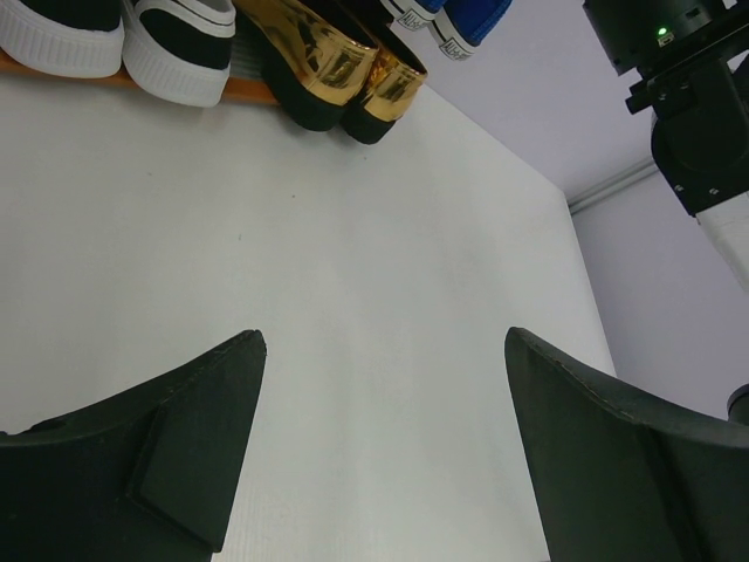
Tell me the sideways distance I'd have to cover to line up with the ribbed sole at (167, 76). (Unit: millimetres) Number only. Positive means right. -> -163
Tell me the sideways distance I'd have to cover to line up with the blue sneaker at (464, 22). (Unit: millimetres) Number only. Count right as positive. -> +75
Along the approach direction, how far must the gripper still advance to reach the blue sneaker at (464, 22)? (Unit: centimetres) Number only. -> 39.0
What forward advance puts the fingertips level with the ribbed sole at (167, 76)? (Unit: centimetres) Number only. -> 25.4
